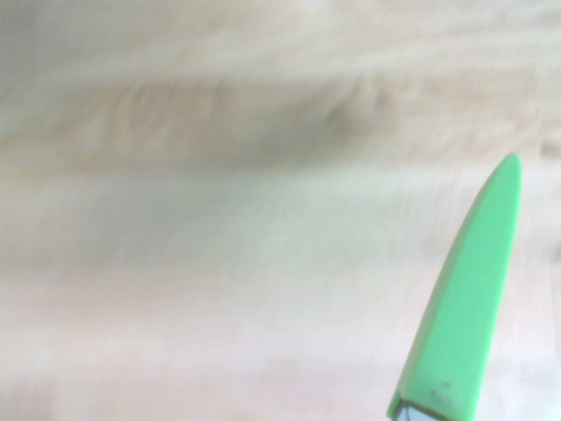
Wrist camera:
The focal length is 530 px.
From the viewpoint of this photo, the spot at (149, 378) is 27 cm away.
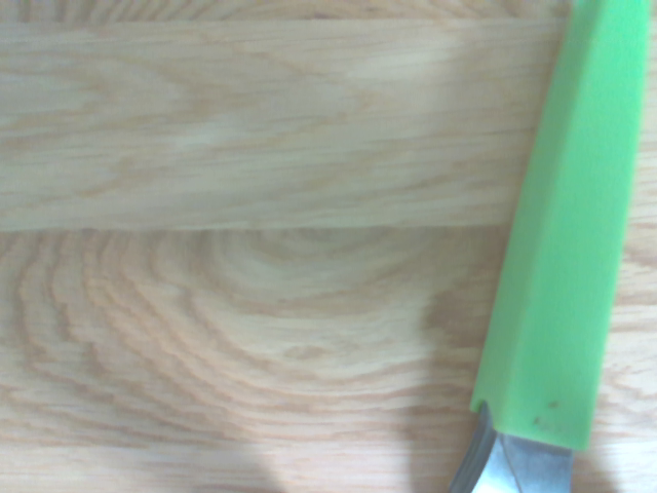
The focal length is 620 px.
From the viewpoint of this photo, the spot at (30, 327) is 16 cm away.
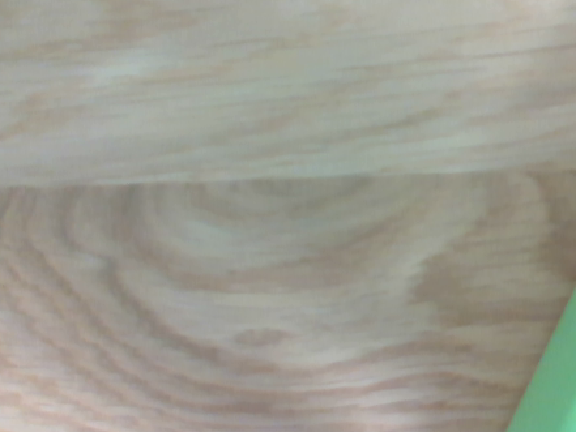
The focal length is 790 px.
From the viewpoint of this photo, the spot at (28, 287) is 16 cm away.
